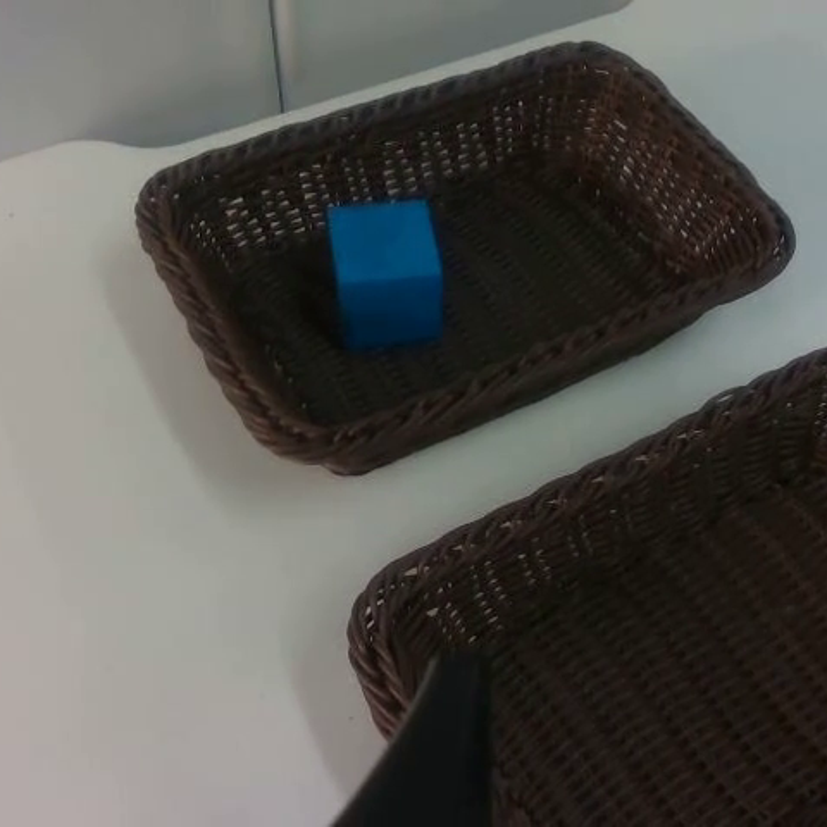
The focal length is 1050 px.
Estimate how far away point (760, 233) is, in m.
0.539
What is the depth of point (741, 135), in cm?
68.4
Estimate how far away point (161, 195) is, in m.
0.511
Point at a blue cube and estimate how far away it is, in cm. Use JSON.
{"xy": [385, 242], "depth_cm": 50.6}
